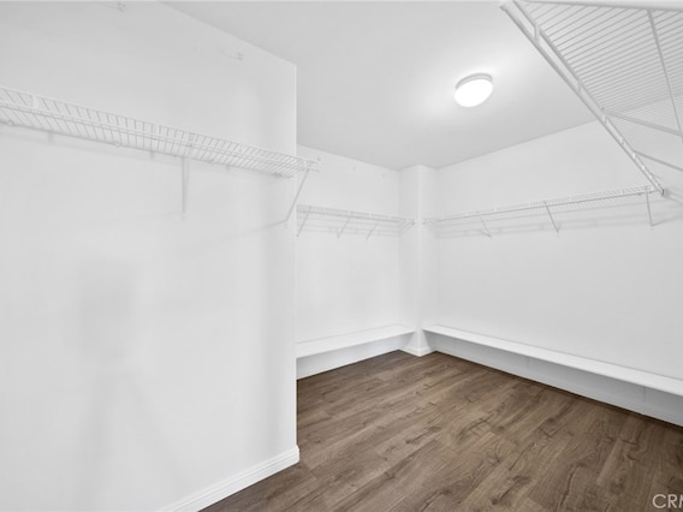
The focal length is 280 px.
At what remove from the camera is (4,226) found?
100 centimetres

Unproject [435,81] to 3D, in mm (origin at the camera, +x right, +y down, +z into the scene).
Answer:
(635, -1175, 1859)

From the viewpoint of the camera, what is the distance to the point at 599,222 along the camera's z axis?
7.54 feet

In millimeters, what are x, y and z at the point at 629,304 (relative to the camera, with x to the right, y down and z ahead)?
(2260, 382, 2143)

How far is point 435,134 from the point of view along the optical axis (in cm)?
264

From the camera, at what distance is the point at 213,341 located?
140 cm

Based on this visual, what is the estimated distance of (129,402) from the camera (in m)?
1.20

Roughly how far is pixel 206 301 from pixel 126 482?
31.5 inches

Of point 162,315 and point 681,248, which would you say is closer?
point 162,315

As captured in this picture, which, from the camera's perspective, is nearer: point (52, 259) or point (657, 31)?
point (657, 31)

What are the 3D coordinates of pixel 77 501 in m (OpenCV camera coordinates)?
(-1.03, 0.96, 1.11)

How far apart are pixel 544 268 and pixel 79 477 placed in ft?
11.2

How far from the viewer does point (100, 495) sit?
3.76 feet

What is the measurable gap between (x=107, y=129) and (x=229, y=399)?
131cm

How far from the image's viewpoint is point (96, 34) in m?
1.16

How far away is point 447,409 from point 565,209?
2.04 metres

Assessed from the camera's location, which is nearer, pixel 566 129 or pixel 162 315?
pixel 162 315

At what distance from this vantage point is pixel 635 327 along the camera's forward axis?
83.1 inches

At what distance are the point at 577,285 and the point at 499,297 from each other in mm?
693

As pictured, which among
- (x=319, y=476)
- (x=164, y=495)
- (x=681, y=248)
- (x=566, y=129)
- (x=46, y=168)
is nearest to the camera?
(x=46, y=168)

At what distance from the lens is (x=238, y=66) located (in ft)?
4.94

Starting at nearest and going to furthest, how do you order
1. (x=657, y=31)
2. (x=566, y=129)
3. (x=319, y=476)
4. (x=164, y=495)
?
(x=657, y=31), (x=164, y=495), (x=319, y=476), (x=566, y=129)

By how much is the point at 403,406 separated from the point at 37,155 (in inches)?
101
